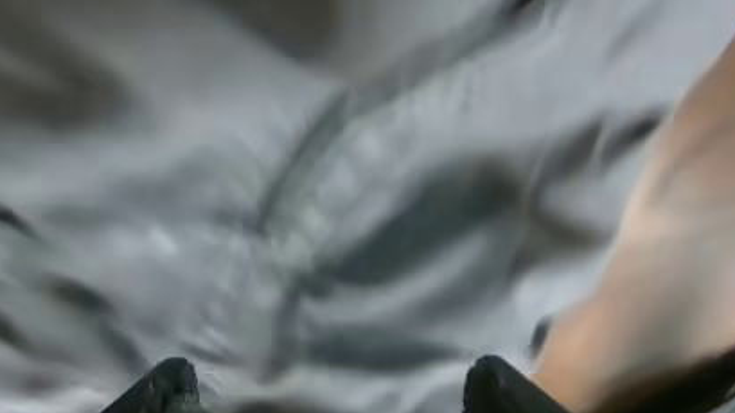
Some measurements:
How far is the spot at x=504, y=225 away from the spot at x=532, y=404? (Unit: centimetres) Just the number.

18.2

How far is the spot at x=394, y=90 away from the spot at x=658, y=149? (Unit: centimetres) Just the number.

16.0

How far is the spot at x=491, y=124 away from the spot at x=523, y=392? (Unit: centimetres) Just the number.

15.4

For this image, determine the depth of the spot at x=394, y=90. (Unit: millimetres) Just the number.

192

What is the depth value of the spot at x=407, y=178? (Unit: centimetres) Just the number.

21.3

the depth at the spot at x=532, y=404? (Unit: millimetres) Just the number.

76

